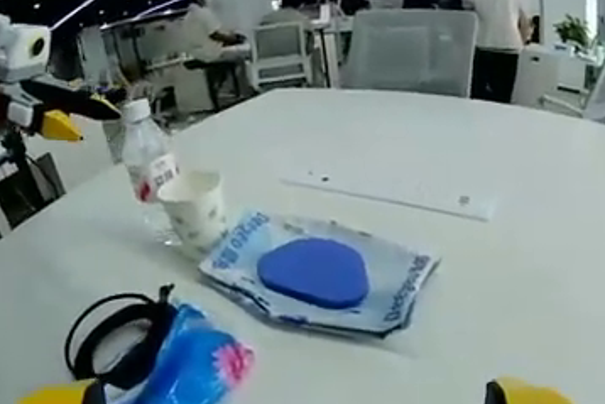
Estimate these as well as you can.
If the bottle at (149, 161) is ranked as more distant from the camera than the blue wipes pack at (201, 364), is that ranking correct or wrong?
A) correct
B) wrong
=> A
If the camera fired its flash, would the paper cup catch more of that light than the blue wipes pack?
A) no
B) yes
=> A
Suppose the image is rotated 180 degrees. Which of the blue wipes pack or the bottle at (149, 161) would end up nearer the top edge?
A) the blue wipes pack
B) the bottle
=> A
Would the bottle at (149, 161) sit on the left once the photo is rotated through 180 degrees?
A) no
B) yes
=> A
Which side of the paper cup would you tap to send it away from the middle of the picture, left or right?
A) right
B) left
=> A
